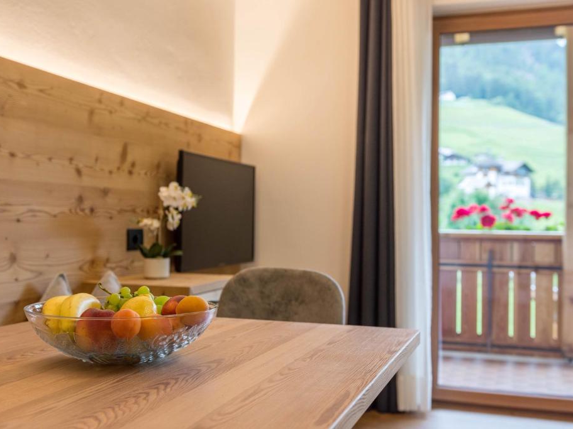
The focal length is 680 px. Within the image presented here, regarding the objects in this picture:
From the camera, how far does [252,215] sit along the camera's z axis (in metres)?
4.13

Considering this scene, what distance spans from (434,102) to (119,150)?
75.0 inches

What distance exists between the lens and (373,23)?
3.85 meters

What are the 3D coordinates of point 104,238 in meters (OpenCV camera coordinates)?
(-0.79, 0.10, 2.91)

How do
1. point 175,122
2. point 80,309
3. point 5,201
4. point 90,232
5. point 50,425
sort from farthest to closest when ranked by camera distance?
point 175,122 > point 90,232 > point 5,201 > point 80,309 > point 50,425

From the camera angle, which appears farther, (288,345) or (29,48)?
(29,48)

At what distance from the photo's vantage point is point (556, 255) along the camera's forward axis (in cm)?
371

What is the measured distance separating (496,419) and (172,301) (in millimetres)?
2870

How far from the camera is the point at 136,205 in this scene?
3.14 m

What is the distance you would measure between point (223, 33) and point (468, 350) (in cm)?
238

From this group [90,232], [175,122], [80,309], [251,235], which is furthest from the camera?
[251,235]

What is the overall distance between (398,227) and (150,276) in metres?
1.43

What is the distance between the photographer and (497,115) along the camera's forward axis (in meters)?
3.83

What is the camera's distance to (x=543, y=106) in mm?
3759

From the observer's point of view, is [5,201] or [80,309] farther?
[5,201]

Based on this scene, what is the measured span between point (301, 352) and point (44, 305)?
53 cm

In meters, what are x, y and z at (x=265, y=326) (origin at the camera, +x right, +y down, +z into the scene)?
(-0.06, 0.29, 1.76)

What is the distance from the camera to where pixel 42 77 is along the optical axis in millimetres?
2485

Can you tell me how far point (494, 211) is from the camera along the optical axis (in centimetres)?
380

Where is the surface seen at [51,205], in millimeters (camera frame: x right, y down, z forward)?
(-898, -34, 2569)

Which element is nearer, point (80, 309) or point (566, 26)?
point (80, 309)

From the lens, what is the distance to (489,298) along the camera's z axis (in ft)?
12.6

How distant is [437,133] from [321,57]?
0.84 metres
